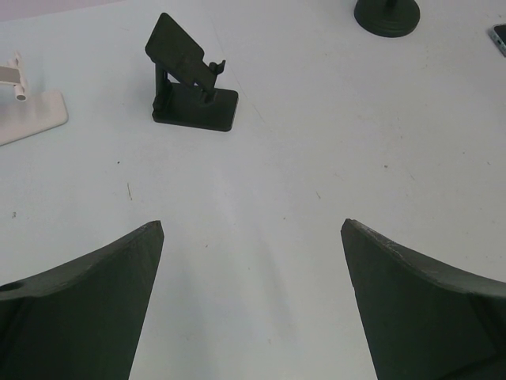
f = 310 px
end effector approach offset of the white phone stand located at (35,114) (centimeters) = 27.9
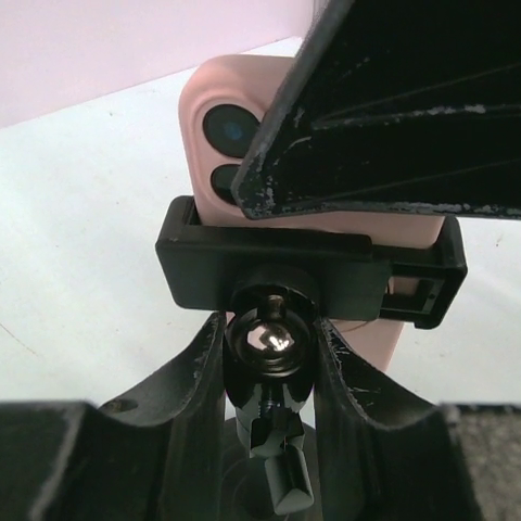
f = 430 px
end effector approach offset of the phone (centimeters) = 1.9
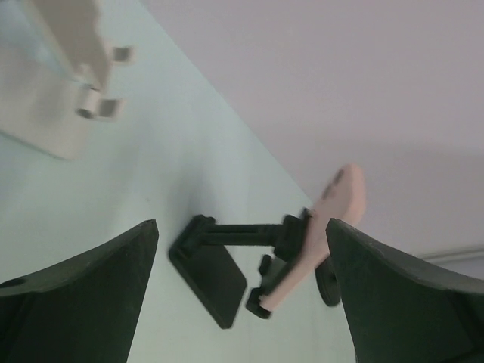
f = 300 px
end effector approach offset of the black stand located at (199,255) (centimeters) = 5.8
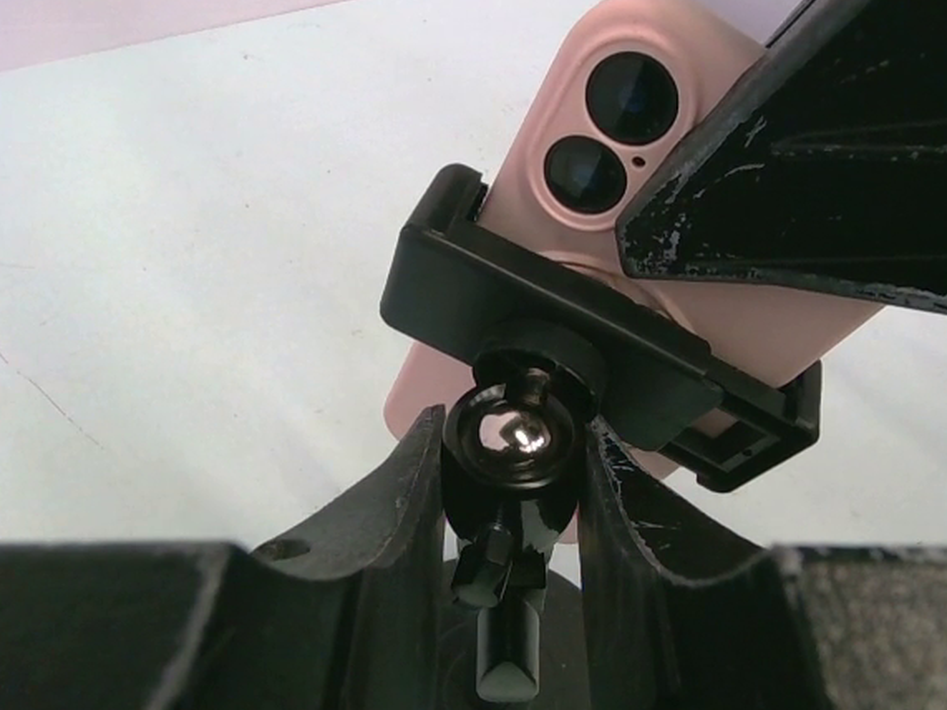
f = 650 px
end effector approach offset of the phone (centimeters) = 2.6
